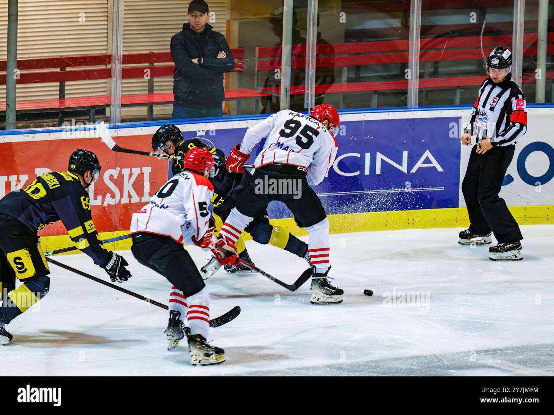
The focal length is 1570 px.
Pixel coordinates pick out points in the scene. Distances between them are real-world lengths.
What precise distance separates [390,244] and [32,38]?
3472 mm

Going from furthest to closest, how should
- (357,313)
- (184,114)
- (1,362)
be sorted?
(184,114) > (357,313) > (1,362)

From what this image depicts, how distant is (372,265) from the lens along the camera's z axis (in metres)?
11.9

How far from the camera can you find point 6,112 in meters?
12.0

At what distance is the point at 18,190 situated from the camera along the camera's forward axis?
27.5ft

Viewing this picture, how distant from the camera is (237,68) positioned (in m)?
13.6

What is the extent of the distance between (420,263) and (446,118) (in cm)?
252

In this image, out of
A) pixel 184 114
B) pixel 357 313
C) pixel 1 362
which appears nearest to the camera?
pixel 1 362

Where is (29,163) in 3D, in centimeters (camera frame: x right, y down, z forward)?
(-188, -33, 1188)

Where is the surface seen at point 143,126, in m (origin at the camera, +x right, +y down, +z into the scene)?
(-1.08, -0.66, 12.66)

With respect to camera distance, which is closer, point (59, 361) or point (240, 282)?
point (59, 361)

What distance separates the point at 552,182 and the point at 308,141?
508cm

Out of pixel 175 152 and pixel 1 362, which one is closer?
pixel 1 362

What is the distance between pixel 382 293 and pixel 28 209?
3.03 meters

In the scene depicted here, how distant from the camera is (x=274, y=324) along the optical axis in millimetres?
8953

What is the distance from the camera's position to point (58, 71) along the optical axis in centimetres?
1238

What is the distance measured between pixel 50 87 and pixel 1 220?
4.39 m

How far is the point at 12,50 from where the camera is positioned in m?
12.0

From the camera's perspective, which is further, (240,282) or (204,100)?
(204,100)

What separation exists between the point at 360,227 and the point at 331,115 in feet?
12.2

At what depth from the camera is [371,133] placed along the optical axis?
13953mm

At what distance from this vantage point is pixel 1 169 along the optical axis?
11.7 metres

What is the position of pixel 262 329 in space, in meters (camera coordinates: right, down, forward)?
(-0.08, 0.68, 8.75)
